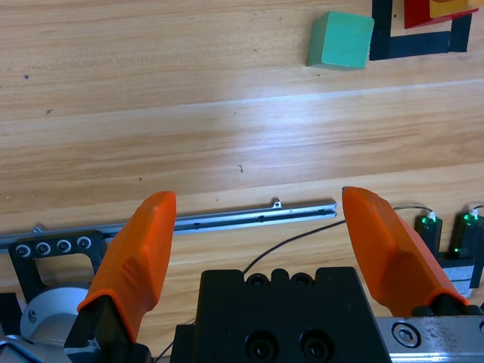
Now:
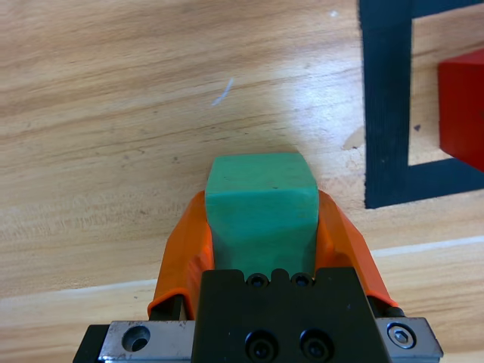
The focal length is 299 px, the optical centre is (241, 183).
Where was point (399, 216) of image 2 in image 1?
[385, 67]
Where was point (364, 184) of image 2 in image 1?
[370, 45]
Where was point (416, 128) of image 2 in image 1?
[394, 16]
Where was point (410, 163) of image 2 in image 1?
[391, 35]
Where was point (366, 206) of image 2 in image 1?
[370, 59]
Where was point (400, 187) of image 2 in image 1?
[386, 49]
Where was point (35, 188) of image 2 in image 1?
[197, 27]
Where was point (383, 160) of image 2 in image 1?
[379, 32]
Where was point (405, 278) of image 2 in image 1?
[387, 110]
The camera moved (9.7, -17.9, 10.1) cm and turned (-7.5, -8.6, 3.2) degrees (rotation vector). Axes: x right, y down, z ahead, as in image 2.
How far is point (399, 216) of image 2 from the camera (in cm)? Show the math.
Match in image 1: (385, 67)
Lens distortion: small
Corrected for the turn = (385, 67) rotated by (7.5, 8.6, -3.2) degrees = (449, -5)
Shift in y = -5 - 216 = -221 px
Pixels from centre = -5 - 183 = -188 px
Depth = (focal length * move down - pixels from centre * move ahead) / shift = (299 * (-17.9) - (-188) * 10.1) / (-221) = (-5352.1 - (-1898.8)) / (-221) = -3453.3 / (-221) = 15.6 cm
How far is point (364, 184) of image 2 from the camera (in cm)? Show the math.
Match in image 1: (370, 45)
Lens distortion: small
Corrected for the turn = (370, 45) rotated by (7.5, 8.6, -3.2) degrees = (430, -30)
Shift in y = -30 - 184 = -214 px
Pixels from centre = -30 - 183 = -213 px
Depth = (focal length * move down - pixels from centre * move ahead) / shift = (299 * (-17.9) - (-213) * 10.1) / (-214) = (-5352.1 - (-2151.3)) / (-214) = -3200.8 / (-214) = 15.0 cm
